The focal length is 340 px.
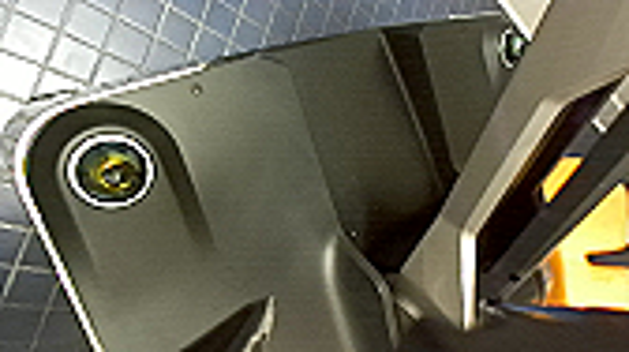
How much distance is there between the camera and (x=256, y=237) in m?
0.309

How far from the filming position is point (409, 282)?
1.052ft

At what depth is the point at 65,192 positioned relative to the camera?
22.9cm

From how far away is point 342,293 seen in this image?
340 mm

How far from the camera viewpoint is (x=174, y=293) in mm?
272

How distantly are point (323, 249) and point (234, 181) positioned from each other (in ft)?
0.371

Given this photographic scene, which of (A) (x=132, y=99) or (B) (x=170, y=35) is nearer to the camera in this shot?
(A) (x=132, y=99)

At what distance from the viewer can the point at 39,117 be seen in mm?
219

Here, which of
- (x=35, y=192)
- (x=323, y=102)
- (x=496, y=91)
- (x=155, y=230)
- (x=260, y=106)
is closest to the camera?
(x=35, y=192)

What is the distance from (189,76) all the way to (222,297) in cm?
19.0

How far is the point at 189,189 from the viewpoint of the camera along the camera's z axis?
0.278 meters

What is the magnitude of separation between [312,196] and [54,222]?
0.688 ft

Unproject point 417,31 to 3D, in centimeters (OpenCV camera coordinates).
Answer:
(13.7, -19.4, 42.3)

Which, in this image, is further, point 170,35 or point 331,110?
point 170,35

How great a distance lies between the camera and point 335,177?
0.394 m

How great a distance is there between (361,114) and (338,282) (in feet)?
0.694

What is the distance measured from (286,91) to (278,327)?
22.6cm

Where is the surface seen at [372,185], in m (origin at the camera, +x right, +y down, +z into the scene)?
(0.079, 0.001, 0.420)

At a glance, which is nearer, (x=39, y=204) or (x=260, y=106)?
(x=39, y=204)

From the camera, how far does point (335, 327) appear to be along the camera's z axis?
342mm

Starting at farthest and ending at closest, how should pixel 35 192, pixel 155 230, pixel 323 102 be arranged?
pixel 323 102, pixel 155 230, pixel 35 192

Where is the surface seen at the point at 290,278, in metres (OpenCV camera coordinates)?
(-0.019, 0.091, 0.322)

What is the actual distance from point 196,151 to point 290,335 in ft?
0.629
